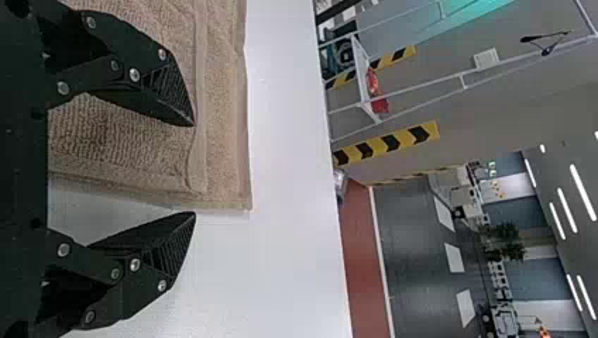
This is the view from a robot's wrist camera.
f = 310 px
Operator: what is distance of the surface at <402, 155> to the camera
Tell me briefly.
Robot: 224.1 centimeters or so.
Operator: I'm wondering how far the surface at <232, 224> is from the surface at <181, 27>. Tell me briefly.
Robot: Estimated: 15.8 centimeters.
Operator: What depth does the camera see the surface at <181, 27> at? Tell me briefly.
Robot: 23.6 centimeters from the camera.
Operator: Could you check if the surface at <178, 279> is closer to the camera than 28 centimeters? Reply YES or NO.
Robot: YES
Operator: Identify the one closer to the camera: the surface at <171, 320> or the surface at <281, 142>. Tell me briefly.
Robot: The surface at <171, 320>, by the look of it.
